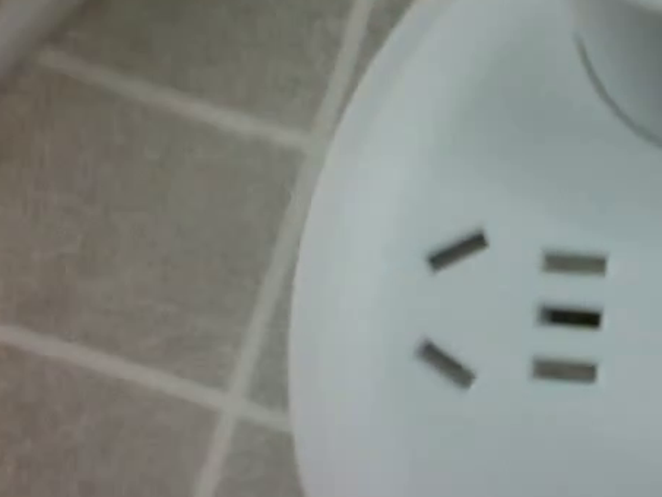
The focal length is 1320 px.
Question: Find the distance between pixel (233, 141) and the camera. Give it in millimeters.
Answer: 197 mm

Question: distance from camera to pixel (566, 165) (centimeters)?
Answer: 15.3 cm

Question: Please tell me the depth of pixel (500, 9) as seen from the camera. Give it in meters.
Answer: 0.158 m

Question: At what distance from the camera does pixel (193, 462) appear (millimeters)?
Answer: 193 mm

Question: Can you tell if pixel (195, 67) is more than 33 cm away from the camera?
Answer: no

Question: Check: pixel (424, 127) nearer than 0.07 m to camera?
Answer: no

